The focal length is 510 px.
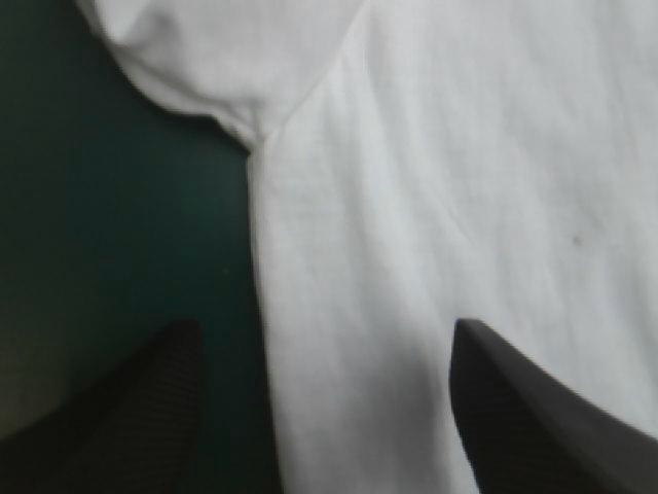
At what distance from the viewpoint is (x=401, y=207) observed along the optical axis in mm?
135

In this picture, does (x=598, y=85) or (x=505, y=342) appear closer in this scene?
(x=505, y=342)

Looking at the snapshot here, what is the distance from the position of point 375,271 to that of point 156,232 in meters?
0.056

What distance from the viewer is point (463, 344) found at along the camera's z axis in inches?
4.29

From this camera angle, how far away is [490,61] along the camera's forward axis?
0.144 meters

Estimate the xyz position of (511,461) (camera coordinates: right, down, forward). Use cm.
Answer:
(3.2, 4.1, 8.7)

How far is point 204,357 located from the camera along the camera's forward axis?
123mm

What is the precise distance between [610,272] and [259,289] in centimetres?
9.7

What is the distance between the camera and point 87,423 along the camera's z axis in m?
0.075

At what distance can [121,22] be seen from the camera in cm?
12.0

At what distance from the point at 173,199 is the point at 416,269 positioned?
65mm

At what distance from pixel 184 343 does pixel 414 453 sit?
0.218 ft

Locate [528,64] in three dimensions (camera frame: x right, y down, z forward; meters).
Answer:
(0.058, -0.045, 0.146)

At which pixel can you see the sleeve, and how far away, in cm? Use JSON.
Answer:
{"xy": [226, 62], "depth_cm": 12.6}

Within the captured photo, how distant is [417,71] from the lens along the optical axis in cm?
14.0

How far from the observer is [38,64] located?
12.4cm

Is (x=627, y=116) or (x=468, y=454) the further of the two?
(x=627, y=116)
